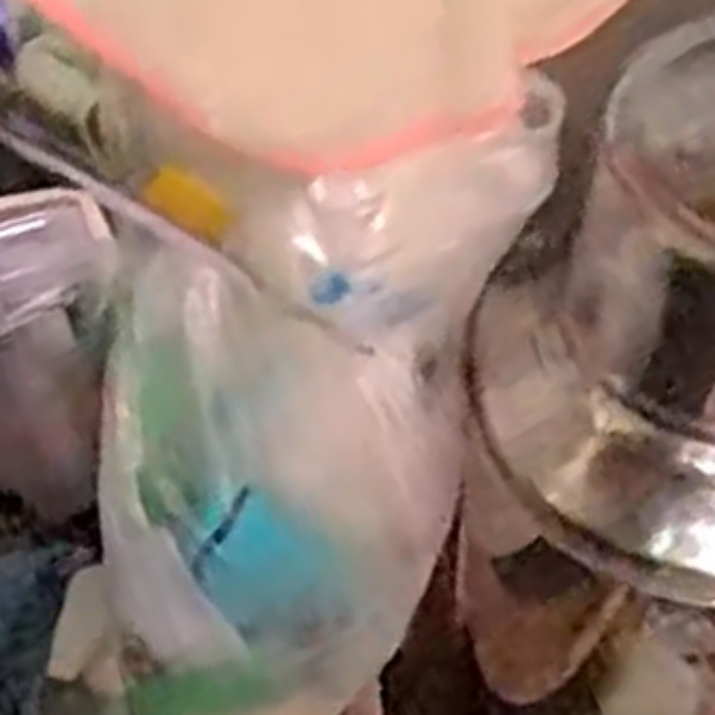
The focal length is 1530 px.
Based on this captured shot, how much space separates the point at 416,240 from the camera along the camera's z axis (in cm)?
41.8

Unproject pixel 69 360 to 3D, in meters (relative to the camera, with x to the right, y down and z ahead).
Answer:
(-0.076, 0.001, 0.409)

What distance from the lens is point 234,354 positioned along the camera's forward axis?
16.16 inches

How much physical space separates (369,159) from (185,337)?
0.066 m

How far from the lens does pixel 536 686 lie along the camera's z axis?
65.6 cm

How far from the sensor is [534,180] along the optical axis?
426mm

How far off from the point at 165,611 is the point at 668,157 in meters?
0.186

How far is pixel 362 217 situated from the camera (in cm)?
40.3

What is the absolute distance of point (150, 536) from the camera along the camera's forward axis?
1.376ft

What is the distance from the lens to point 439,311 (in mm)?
456

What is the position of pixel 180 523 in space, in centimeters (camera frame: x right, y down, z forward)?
(-4.6, 4.3, 41.3)

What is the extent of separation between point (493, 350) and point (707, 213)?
0.096 metres

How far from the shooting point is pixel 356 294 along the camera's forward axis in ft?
1.426

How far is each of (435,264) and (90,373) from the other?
3.91 inches

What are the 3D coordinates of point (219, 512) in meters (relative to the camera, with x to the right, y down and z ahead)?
(-0.036, 0.040, 0.412)

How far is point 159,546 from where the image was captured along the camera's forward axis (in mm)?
422
